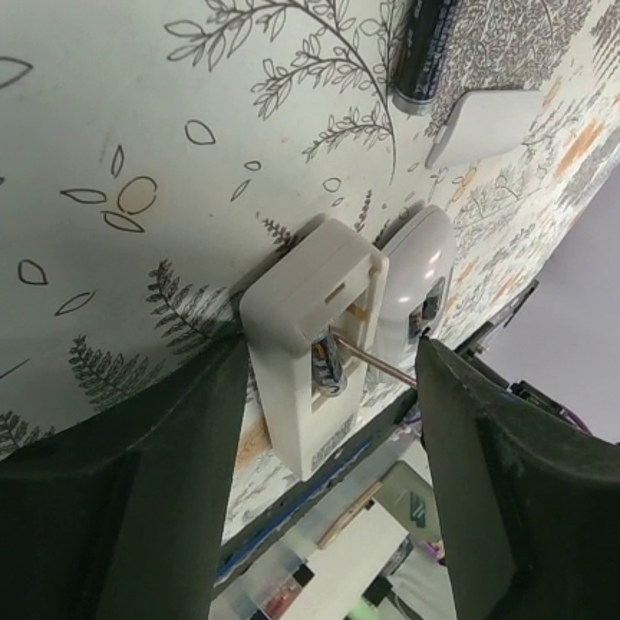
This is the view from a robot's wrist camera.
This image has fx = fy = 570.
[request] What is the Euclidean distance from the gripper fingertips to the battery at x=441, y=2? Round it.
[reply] approx 9 cm
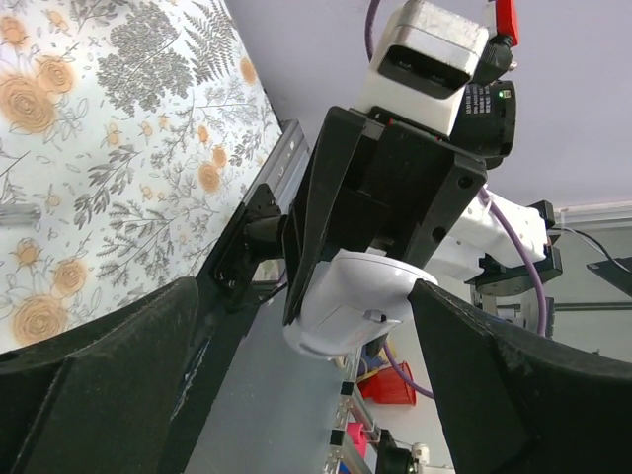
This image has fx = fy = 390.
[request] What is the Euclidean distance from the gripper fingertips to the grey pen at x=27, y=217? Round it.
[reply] approx 26 cm
